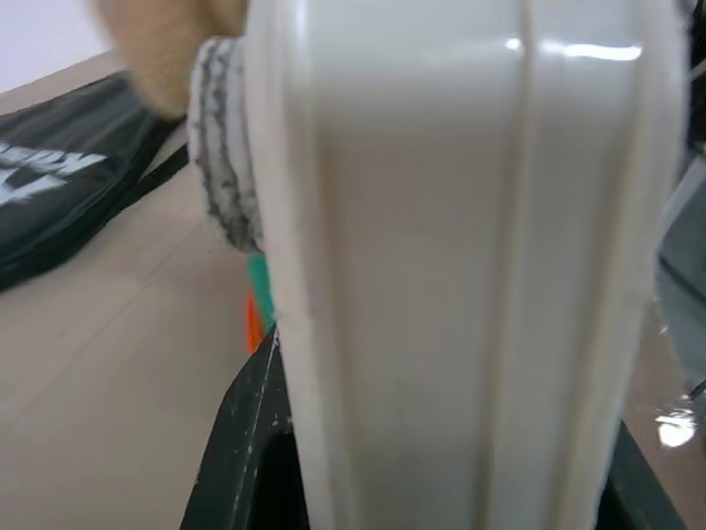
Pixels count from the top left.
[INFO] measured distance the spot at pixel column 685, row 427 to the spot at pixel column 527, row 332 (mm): 274
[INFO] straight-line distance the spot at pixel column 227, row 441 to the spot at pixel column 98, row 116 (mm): 509
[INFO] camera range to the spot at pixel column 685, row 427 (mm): 253
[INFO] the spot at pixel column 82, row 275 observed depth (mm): 334
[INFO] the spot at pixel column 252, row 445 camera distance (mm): 61
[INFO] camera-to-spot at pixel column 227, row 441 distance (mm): 62
